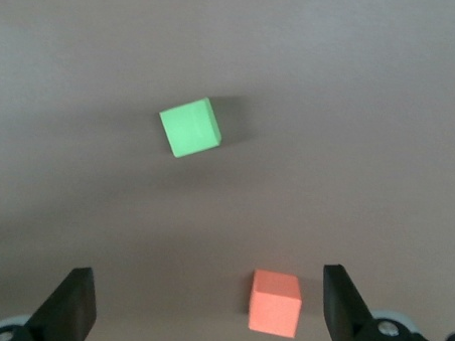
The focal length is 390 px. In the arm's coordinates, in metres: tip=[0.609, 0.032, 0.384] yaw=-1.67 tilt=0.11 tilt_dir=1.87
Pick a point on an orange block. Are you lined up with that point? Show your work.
Orange block: pixel (275, 304)
Where the gripper would land: (253, 128)
Offset right in the picture ≈ 0.030 m
Offset up in the picture ≈ -0.239 m
Picture right, in the arm's axes = (cos(yaw), sin(yaw)) = (cos(-1.67), sin(-1.67)) = (-0.099, -0.995)
Picture up, in the arm's axes = (-sin(yaw), cos(yaw)) = (0.995, -0.099)
Move = offset right × picture right + offset up × picture up = 0.030 × (-0.099, -0.995) + (-0.239) × (0.995, -0.099) = (-0.241, -0.006) m
Target = tip + move = (0.609, 0.032) + (-0.241, -0.006) = (0.368, 0.026) m
Distance to move = √((-0.241)² + (-0.006)²) = 0.241 m
Lined up (within 0.02 m)? 0.241 ≥ 0.02, so no
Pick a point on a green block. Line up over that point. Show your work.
Green block: pixel (189, 123)
Where the gripper would land: (253, 128)
Offset right in the picture ≈ -0.077 m
Offset up in the picture ≈ 0.015 m
Picture right, in the arm's axes = (cos(yaw), sin(yaw)) = (cos(-1.67), sin(-1.67)) = (-0.099, -0.995)
Picture up, in the arm's axes = (-sin(yaw), cos(yaw)) = (0.995, -0.099)
Move = offset right × picture right + offset up × picture up = -0.077 × (-0.099, -0.995) + 0.015 × (0.995, -0.099) = (0.023, 0.075) m
Target = tip + move = (0.609, 0.032) + (0.023, 0.075) = (0.632, 0.107) m
Distance to move = √(0.023² + 0.075²) = 0.078 m
Already lined up (within 0.02 m)? 0.078 ≥ 0.02, so no
